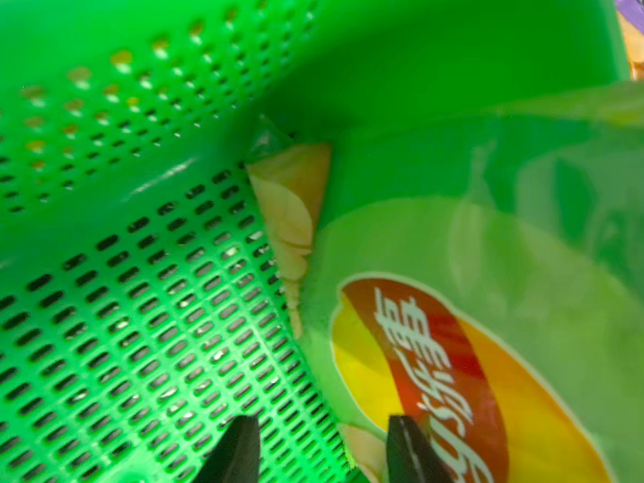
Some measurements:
Prompt: What distance separates pixel (419, 403) from the camera, in centimetres? Leave out the unit.
Response: 10.7

Prompt: Quick one: depth of pixel (532, 212), in centimetres? Leave out the unit.
Response: 7.0

Prompt: Find the depth of pixel (262, 422). In centimetres, please. Leave out the unit.
Response: 17.3

Prompt: Say whether pixel (357, 200) sits closer to the lens than pixel (120, 292) does.
Response: yep

Prompt: please estimate depth for pixel (48, 180)
In centimetres, please. Leave out the unit.
Response: 9.2

Prompt: How far do you reckon pixel (120, 292) is from pixel (419, 403), in centimetres? Leave out the unit.
Response: 11.0

Prompt: Can you tell how far pixel (508, 402) is from the camera, in centimetres? Leave out the unit.
Response: 8.1

Prompt: So how far is pixel (262, 422) from pixel (532, 212), in centimetres? Leave out the unit.
Response: 14.8

